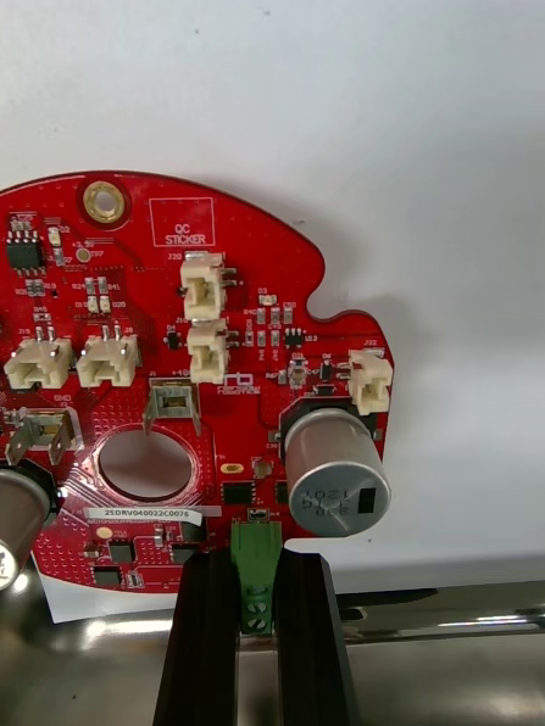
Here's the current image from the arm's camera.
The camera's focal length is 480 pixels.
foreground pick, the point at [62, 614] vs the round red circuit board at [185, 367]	round red circuit board at [185, 367]
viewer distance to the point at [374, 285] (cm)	9.3
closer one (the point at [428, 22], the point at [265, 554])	point at [428, 22]
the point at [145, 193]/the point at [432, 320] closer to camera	point at [145, 193]
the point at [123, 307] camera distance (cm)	8.0
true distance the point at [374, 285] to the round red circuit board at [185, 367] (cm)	3.9
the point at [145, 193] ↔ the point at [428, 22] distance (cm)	5.1
